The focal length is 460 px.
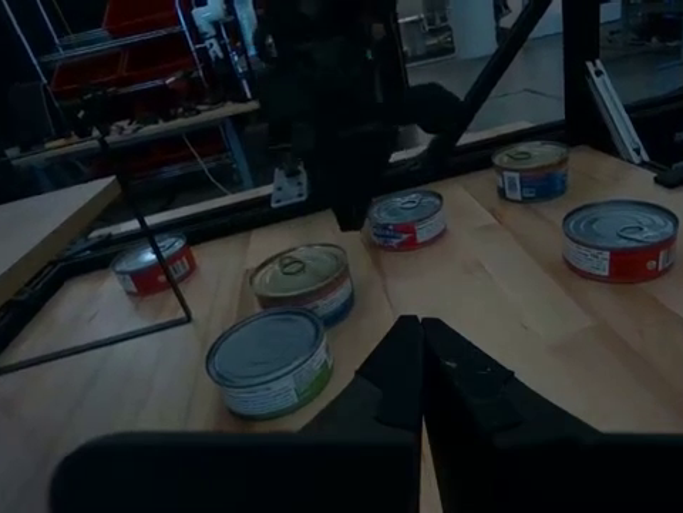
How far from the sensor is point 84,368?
421 millimetres

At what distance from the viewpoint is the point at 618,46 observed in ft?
13.605

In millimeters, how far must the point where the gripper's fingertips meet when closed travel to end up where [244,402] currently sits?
222

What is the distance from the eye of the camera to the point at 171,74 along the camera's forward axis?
3204 mm

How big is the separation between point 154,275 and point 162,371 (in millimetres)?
161

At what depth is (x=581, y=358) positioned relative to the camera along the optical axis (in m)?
0.279

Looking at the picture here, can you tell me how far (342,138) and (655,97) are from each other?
570 millimetres

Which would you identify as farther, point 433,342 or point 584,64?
point 584,64

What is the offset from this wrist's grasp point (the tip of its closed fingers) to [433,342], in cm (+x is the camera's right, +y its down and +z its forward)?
(-0.3, -0.4, -2.1)

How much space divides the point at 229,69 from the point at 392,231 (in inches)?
102.43

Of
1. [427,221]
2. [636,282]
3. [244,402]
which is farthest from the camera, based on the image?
[427,221]

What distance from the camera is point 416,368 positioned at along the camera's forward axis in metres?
0.076

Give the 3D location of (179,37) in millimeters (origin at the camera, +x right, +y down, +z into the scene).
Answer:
(-1139, -1551, 3392)

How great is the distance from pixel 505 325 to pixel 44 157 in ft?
10.803

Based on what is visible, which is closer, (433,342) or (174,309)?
(433,342)

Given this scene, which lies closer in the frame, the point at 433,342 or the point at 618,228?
the point at 433,342

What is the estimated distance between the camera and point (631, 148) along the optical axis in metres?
0.527

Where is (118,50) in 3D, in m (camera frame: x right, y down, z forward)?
(-1.595, -1.481, 3.477)

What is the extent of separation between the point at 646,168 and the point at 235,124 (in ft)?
9.154

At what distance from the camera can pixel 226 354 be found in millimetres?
328

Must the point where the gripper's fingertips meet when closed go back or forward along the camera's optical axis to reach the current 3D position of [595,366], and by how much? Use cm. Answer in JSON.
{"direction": "forward", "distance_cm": 16.2}

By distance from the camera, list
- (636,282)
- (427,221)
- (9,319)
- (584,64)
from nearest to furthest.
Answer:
1. (636,282)
2. (427,221)
3. (9,319)
4. (584,64)

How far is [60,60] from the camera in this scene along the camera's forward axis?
352.2 centimetres

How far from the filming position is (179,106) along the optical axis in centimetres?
304.1

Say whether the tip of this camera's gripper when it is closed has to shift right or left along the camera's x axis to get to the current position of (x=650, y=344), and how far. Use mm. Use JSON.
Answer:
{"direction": "right", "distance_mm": 176}

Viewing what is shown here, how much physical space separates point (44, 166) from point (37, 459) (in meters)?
3.273

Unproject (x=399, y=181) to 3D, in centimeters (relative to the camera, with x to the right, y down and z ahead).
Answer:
(7.9, -10.1, 62.2)
